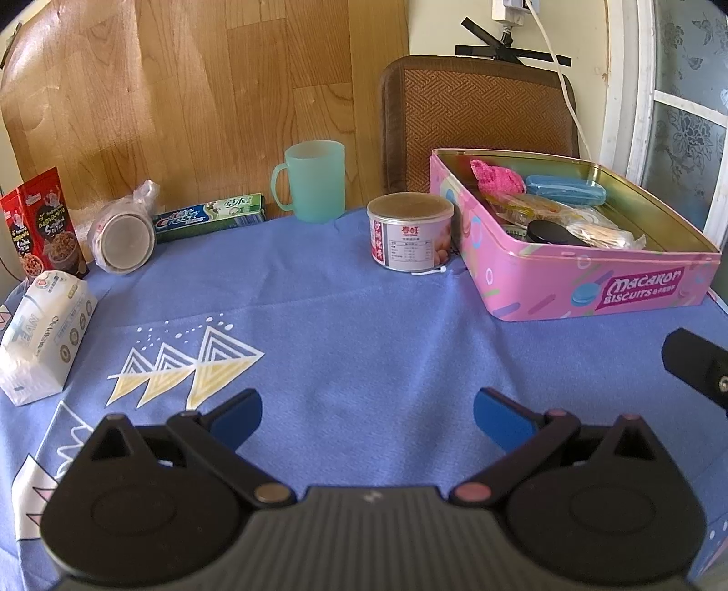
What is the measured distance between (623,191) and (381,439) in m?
0.498

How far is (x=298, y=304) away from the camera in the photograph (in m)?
0.282

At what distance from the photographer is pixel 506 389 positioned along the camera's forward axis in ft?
0.630

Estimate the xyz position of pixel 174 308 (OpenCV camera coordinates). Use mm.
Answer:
(-192, -4, 286)

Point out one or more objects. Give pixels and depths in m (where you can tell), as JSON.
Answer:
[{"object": "toothpaste box", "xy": [209, 217], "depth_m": 0.427}, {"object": "red snack box", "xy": [43, 223]}, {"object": "blue cloth", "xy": [345, 328], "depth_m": 0.256}, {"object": "bagged roll", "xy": [122, 237], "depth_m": 0.343}, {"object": "can", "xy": [410, 232], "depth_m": 0.289}, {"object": "tissue pack", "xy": [43, 336]}]

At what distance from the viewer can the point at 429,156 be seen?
465 mm

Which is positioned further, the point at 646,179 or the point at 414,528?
the point at 646,179

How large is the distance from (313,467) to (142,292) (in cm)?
28.7

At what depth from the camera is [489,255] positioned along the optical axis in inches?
9.67

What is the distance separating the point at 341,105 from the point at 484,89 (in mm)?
219

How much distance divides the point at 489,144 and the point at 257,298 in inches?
16.57

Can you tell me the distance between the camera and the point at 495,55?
0.395 meters

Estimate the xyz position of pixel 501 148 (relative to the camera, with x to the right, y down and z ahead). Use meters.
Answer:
(0.205, -0.264, 0.473)

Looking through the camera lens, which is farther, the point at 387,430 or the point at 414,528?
the point at 387,430

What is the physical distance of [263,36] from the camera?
0.337 m

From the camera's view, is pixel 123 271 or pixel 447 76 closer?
pixel 123 271

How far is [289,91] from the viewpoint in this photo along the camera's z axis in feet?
1.318

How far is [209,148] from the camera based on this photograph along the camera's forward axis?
1.416ft
